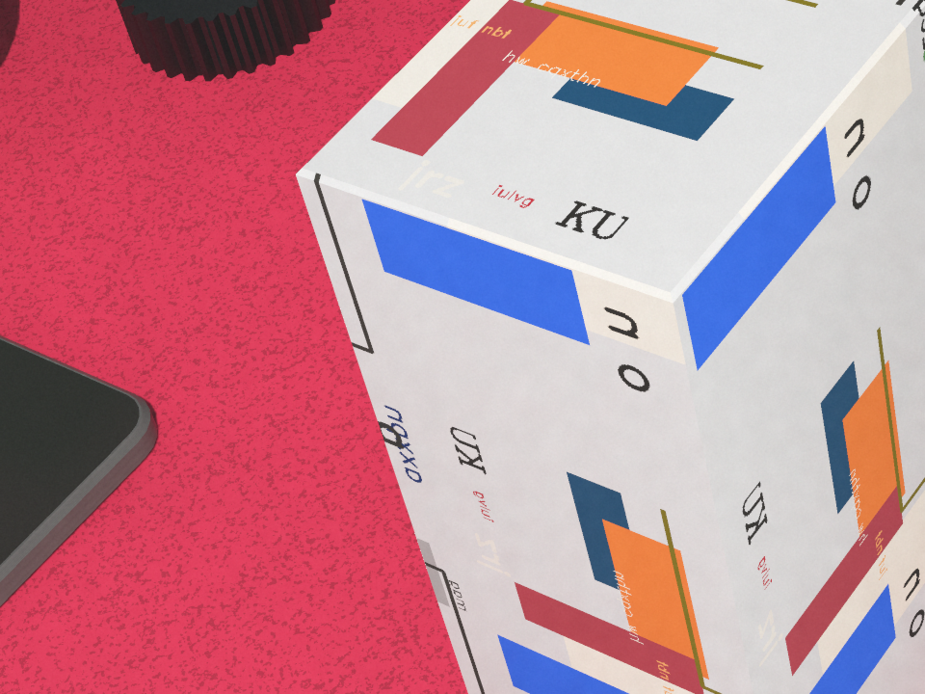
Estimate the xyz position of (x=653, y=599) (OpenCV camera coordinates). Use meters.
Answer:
(0.028, 0.036, 0.358)

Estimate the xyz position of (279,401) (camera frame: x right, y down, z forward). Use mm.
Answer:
(-39, 12, 534)

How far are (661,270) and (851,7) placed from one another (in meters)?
0.055

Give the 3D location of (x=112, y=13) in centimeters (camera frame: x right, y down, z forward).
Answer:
(-9.2, -8.8, 65.3)

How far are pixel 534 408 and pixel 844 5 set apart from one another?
0.069 m

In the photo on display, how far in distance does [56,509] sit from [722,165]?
232 mm

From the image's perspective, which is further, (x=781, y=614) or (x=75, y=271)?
(x=75, y=271)

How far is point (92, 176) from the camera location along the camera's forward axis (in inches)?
23.79

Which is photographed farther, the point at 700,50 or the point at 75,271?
the point at 75,271

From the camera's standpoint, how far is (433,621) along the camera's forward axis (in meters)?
0.481

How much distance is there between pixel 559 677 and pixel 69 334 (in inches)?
8.18

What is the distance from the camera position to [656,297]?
307 mm

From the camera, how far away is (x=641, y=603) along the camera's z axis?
1.184 ft

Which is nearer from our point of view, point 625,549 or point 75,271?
point 625,549

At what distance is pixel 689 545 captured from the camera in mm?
342

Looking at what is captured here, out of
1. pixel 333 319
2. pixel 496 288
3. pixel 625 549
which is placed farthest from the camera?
pixel 333 319

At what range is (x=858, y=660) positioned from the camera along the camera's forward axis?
1.269 feet

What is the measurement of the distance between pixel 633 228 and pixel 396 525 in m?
0.195

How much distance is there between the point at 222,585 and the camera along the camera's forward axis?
0.499 meters

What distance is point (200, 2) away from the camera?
2.019 feet

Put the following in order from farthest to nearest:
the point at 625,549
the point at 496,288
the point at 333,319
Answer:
the point at 333,319 → the point at 625,549 → the point at 496,288

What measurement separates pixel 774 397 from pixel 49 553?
22.1 cm

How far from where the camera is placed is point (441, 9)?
0.624 meters
